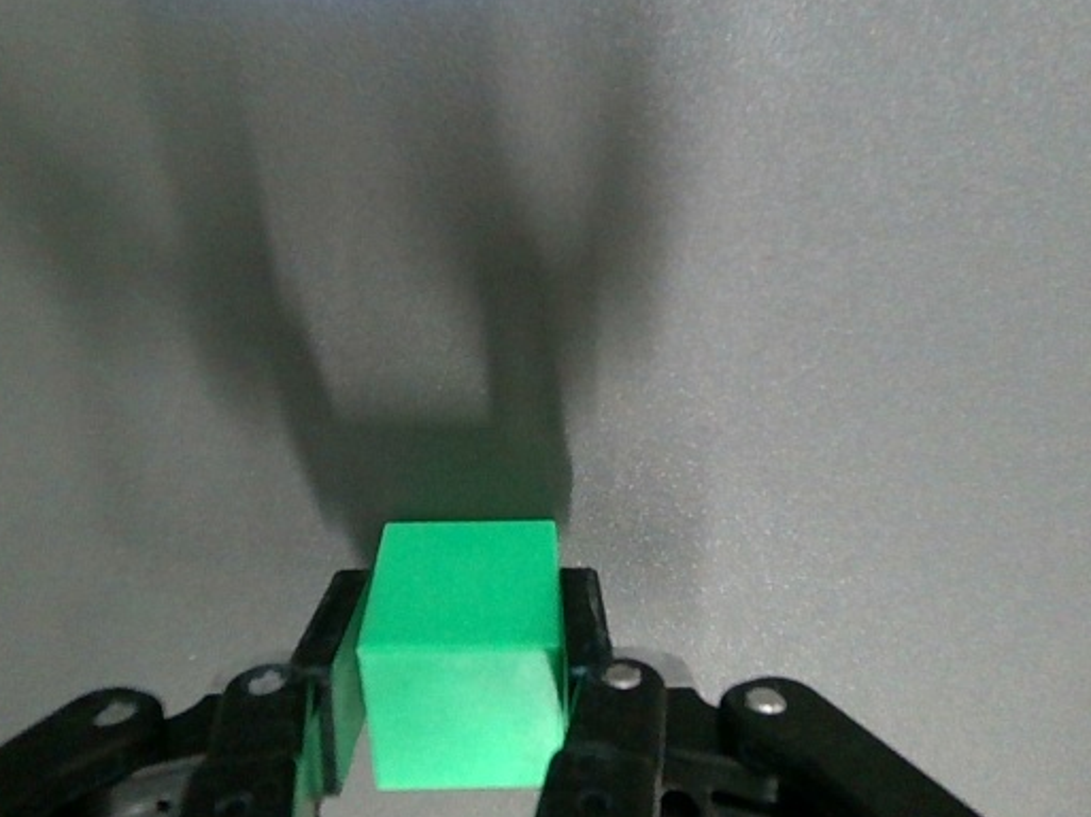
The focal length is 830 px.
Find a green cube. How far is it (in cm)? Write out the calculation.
Pixel: (462, 635)
Endpoints: (457, 524), (463, 788)
Apparent size = sqrt((463 - 457)**2 + (788 - 524)**2) = 264 px
True size ~ 4.6 cm
Distance = focal length * true size / apparent size = 830 * 4.6 / 264 = 14.5 cm
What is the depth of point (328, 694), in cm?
12.5
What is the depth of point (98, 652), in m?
0.183
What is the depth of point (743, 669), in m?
0.180
